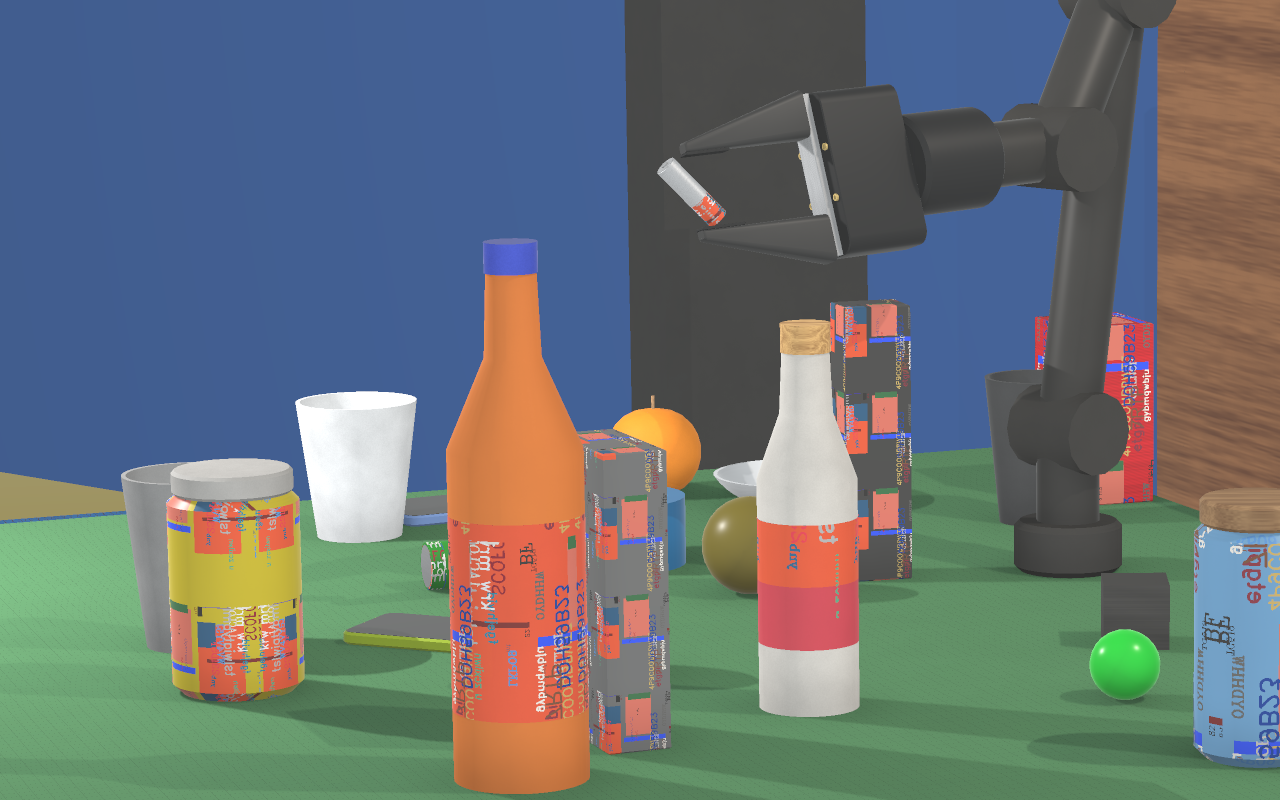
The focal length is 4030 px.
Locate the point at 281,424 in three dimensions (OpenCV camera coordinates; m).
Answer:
(-0.622, 0.042, 6.991)

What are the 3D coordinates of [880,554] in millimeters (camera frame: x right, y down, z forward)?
(166, 107, 2781)

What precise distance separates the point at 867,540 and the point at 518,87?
3786mm

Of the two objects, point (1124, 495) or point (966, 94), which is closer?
point (1124, 495)

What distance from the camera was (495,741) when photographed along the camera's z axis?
2.211 metres

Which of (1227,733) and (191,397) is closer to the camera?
(1227,733)

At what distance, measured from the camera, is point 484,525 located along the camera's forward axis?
2.194 m

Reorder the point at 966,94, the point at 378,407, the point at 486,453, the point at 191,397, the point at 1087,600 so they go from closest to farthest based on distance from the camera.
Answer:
the point at 486,453
the point at 1087,600
the point at 378,407
the point at 966,94
the point at 191,397

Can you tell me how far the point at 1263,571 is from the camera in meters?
2.219

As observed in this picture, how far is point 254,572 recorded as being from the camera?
2.435 m

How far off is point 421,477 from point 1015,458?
12.661 ft

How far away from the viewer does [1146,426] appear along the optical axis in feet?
10.025

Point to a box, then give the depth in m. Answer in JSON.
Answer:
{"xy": [627, 592], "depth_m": 2.288}

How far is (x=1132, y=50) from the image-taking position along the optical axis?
276.6 centimetres

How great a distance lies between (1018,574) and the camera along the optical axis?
9.174 ft

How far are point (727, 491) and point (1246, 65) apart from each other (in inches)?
21.05

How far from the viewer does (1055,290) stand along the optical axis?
2.784 metres

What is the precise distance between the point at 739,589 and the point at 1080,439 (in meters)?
0.258

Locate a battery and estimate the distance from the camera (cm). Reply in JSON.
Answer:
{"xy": [691, 192], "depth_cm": 256.5}
